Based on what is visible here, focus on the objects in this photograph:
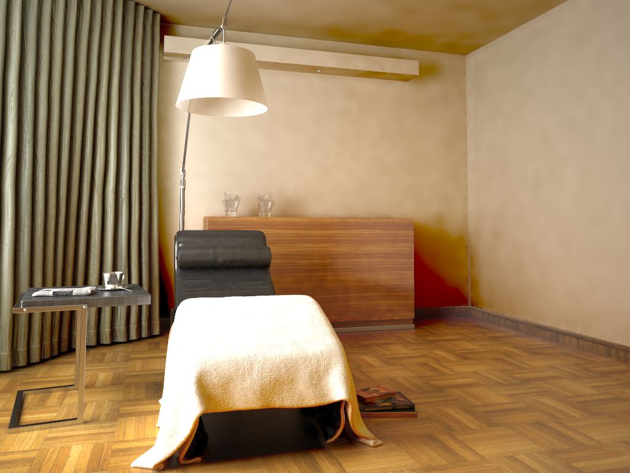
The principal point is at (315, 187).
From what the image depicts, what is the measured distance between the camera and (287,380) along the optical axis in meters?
1.97

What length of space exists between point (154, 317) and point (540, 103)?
3.35 meters

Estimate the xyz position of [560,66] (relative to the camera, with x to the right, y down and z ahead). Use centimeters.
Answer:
(181, -89, 400)

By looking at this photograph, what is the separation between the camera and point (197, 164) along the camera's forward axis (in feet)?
14.6

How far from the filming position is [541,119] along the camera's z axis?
4.19 meters

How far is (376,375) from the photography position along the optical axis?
119 inches

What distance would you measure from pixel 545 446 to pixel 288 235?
244 centimetres

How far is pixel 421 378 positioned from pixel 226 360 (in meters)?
1.44

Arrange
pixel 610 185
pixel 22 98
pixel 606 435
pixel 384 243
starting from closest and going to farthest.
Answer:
1. pixel 606 435
2. pixel 22 98
3. pixel 610 185
4. pixel 384 243

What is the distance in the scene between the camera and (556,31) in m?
4.05

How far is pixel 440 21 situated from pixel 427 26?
138 millimetres

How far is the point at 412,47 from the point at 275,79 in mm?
1328

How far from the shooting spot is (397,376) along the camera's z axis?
302cm

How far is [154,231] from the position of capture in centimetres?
409

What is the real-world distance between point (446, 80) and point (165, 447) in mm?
4194

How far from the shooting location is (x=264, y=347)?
204 centimetres

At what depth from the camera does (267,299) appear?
7.87 feet

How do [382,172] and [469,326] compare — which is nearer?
[469,326]

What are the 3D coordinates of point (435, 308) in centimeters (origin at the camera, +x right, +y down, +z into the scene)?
(110, 110, 496)

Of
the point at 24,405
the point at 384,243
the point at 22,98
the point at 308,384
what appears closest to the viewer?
the point at 308,384

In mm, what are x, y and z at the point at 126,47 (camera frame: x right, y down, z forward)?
(-1369, -1018, 3944)

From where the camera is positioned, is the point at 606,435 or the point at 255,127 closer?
the point at 606,435

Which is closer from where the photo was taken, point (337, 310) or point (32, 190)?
point (32, 190)
